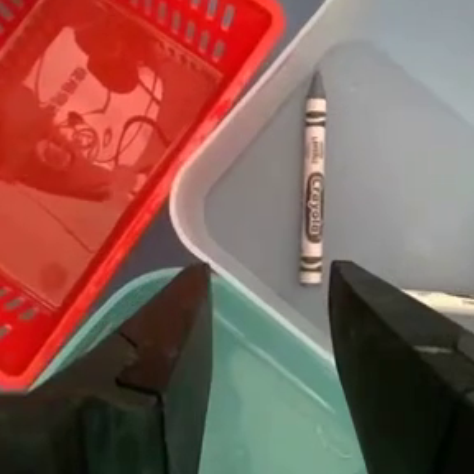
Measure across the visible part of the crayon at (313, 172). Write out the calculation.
Physical size ≈ 8.7 cm
Endpoints: (311, 284), (315, 75)
Size in the image = √((315 - 311)² + (284 - 75)²) = 209 px
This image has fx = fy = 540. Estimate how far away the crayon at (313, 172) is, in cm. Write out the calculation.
Distance from the camera = focal length · physical size / size in the image = 540 · 8.7 / 209 = 22.5 cm
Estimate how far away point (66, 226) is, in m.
0.221
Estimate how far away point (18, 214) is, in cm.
22.1
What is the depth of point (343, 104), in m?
0.229
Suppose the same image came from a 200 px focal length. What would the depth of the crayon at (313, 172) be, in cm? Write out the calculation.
Distance from the camera = focal length · physical size / size in the image = 200 · 8.7 / 209 = 8.3 cm
